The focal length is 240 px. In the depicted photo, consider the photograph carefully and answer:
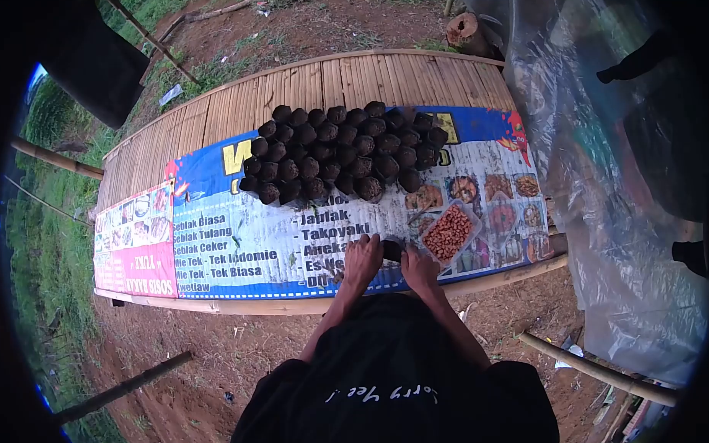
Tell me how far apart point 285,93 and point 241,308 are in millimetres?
754

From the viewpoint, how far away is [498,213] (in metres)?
0.638

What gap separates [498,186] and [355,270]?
0.527m

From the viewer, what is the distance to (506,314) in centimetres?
130.3

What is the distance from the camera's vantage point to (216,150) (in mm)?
727

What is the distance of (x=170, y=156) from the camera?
74.8cm

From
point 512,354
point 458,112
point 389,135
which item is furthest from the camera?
point 512,354

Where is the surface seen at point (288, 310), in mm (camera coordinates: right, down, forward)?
(-200, 266, 647)

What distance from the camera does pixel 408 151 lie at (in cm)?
61.2

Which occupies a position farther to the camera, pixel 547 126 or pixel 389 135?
pixel 547 126

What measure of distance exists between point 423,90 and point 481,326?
57.76 inches

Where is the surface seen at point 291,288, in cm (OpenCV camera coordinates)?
(-18.4, 19.5, 65.1)

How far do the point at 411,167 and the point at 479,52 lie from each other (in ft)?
2.696

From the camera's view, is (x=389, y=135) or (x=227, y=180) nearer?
(x=389, y=135)

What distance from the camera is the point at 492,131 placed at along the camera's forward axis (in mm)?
671

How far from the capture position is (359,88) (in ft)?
2.332

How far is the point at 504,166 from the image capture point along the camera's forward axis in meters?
0.654

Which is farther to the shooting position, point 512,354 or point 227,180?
point 512,354

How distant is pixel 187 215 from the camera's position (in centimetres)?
70.4

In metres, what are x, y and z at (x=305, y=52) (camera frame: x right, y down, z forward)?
(-0.501, -1.688, 1.862)

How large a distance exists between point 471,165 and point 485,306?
1.138 m

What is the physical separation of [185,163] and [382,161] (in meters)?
0.764

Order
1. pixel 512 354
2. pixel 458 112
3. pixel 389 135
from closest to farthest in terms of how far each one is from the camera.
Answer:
1. pixel 389 135
2. pixel 458 112
3. pixel 512 354
